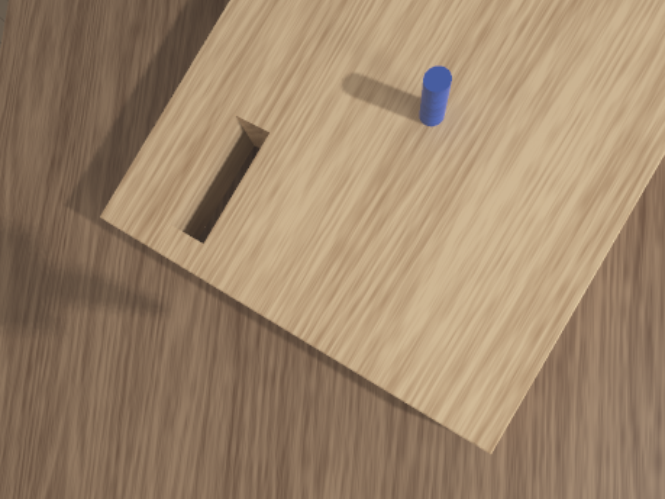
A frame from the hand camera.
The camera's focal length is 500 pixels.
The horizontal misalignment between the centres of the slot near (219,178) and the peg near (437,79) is 8.5 centimeters.
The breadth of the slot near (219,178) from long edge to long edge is 1.7 centimeters.
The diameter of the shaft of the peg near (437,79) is 0.9 centimeters.
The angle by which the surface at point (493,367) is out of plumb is 90 degrees.
